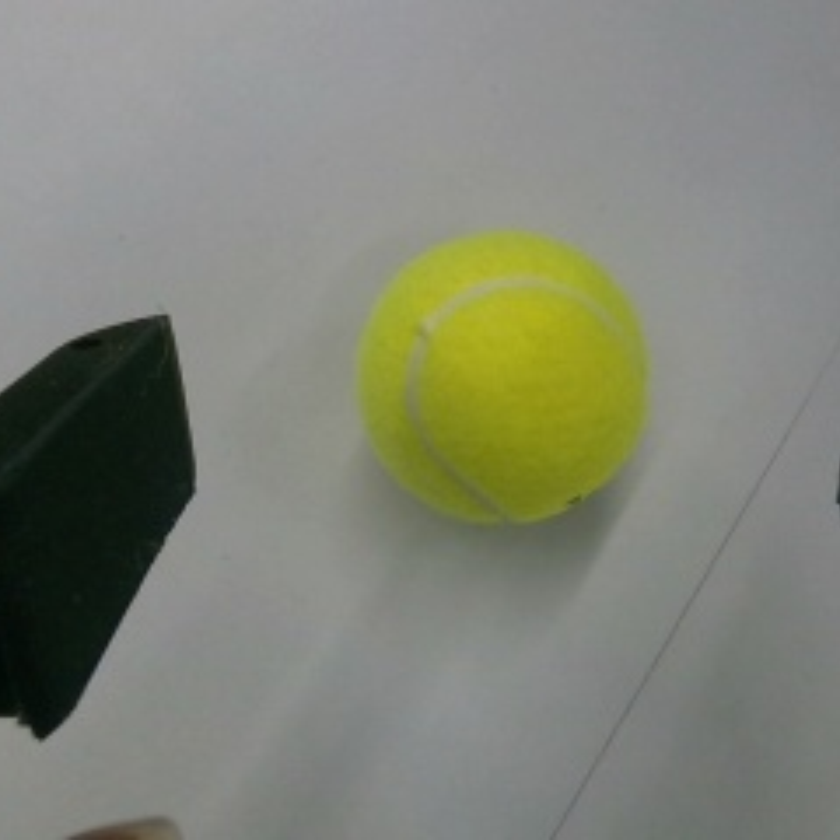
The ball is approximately sixty-one millimetres in width.
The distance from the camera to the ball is one hundred forty-five millimetres.
